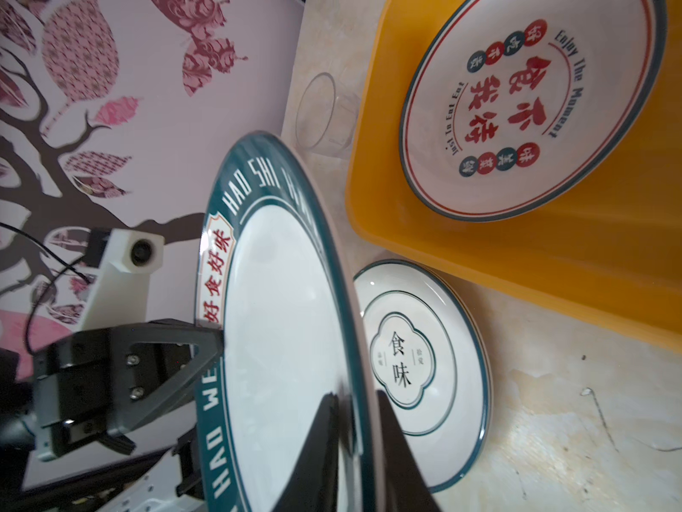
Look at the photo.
In the real scene, the point at (434, 313) and the point at (417, 148) are separated by sixteen centimetres, point to point.
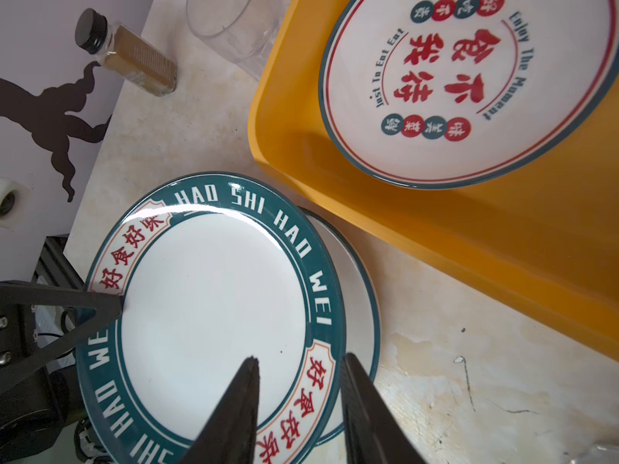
In the real scene, the point at (129, 446) and the point at (531, 44) are separated by thirty-eight centimetres, point to point.
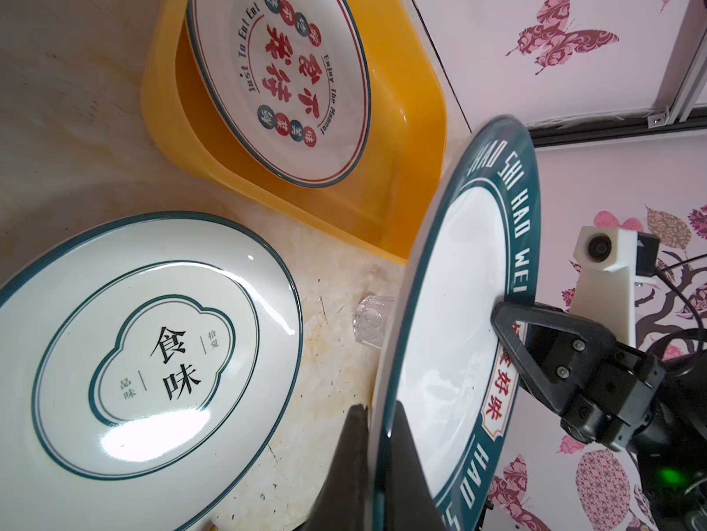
In the real scene, the point at (110, 465) and the point at (687, 76) are separated by ninety-four centimetres, point to point.
